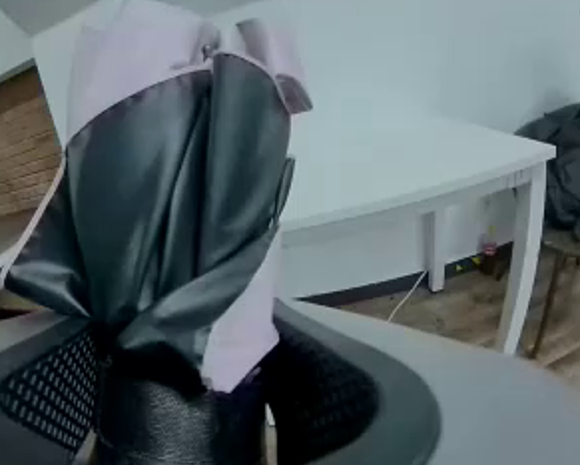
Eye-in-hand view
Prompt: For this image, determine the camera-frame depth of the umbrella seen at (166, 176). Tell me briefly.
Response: 3.2 inches.

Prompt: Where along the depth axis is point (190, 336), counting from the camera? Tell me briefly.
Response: Roughly 3.3 inches.

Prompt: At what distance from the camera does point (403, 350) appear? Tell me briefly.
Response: Depth: 3.4 inches.

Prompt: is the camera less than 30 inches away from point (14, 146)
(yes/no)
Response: No

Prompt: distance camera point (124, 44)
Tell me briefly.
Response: Roughly 2.9 inches from the viewpoint.

